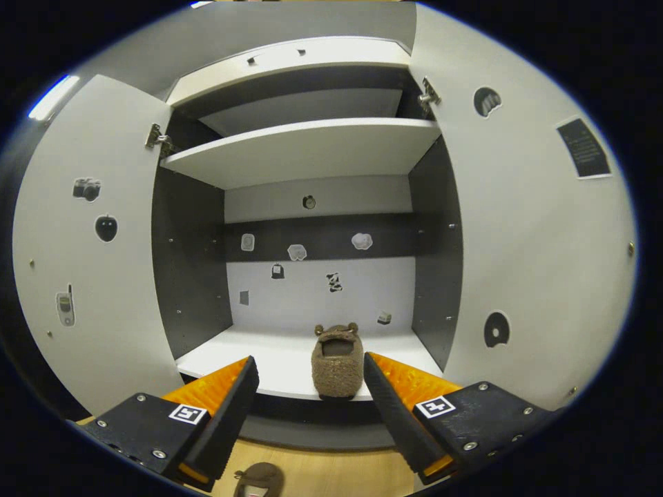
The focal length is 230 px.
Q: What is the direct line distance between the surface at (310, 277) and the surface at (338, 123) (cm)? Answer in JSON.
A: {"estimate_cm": 41.2}
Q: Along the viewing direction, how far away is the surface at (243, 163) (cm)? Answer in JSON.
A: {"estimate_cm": 38.9}
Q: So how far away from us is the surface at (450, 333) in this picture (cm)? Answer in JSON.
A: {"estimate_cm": 29.6}
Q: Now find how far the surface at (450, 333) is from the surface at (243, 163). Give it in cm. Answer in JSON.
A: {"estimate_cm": 52.1}
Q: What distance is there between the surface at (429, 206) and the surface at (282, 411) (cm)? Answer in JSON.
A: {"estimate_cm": 62.3}
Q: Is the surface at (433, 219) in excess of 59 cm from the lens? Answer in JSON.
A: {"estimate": false}
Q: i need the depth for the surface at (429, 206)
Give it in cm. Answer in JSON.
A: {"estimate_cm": 40.2}
